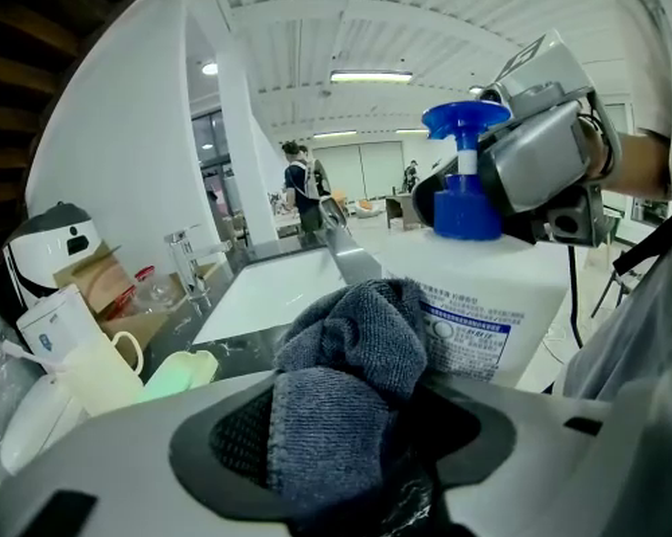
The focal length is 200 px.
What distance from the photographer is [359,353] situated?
65mm

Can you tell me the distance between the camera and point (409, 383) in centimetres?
6.2

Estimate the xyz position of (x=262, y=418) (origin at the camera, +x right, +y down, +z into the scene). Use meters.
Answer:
(-0.028, 0.057, 0.065)

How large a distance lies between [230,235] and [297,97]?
292.6 centimetres

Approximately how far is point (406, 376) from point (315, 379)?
0.102 ft

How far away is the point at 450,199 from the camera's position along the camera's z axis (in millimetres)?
69

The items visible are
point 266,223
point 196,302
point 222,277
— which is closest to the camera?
point 196,302

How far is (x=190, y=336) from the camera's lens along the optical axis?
31.4 cm

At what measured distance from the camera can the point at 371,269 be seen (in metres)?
0.440

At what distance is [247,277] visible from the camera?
585 mm

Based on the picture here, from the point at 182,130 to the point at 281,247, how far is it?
0.926 meters

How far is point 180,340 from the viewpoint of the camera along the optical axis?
30.3 cm

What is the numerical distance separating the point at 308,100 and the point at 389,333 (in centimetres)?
440.4

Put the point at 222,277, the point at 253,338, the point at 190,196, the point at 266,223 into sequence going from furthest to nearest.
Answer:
the point at 266,223 > the point at 190,196 > the point at 222,277 > the point at 253,338

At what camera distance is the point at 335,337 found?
0.074 m

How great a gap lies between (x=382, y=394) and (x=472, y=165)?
3.48 inches

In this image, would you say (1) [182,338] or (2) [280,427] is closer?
(2) [280,427]

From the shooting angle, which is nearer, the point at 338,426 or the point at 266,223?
the point at 338,426

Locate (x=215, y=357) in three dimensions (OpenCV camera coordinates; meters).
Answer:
(-0.169, 0.124, 0.249)

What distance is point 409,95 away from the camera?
317.7 centimetres

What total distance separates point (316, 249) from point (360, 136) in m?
5.324

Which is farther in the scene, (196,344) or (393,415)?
(196,344)

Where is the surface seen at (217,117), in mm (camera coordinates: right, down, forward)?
(-2796, -3517, 3746)
